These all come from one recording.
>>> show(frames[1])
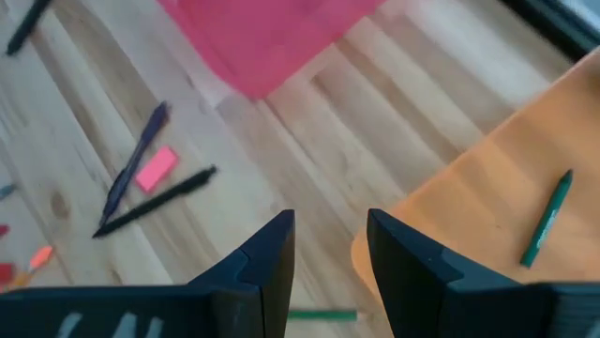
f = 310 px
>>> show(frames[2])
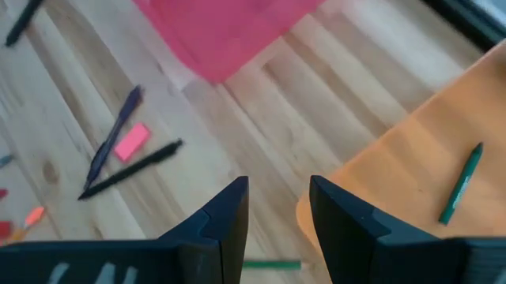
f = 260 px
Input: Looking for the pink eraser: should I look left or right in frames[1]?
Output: left
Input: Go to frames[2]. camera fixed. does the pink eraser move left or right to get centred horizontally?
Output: right
